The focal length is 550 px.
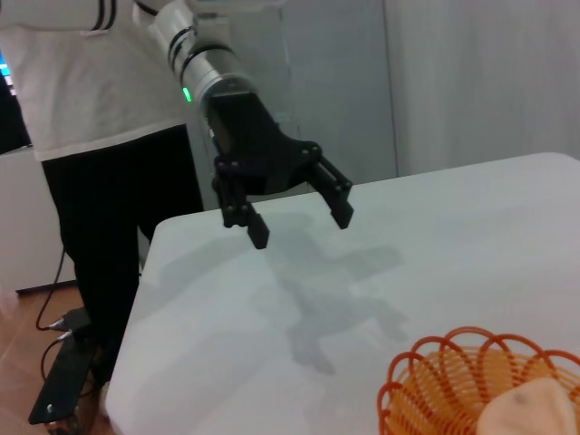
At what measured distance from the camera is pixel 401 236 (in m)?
0.508

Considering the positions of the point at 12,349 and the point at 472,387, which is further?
the point at 12,349

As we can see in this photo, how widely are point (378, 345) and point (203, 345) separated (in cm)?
12.1

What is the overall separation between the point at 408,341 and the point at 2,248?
139.4 cm

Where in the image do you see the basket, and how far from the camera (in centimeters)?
(434, 381), 30.1 centimeters

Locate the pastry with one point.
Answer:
[535, 408]

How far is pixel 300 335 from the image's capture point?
0.385 m

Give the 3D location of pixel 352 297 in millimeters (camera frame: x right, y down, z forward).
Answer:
(44, 61, 422)

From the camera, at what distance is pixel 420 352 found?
321 millimetres

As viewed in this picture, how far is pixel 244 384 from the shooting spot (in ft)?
1.131

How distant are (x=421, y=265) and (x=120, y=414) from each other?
25.6cm

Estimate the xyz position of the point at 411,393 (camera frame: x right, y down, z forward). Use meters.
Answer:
(0.061, 0.092, 0.290)

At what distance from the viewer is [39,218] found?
1471mm

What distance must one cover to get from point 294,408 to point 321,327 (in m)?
0.079

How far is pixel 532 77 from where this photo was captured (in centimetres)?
81.5

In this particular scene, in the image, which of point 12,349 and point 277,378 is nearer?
point 277,378

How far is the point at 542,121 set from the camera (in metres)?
0.820

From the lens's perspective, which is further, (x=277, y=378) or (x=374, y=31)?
(x=374, y=31)

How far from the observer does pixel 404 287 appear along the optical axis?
428mm
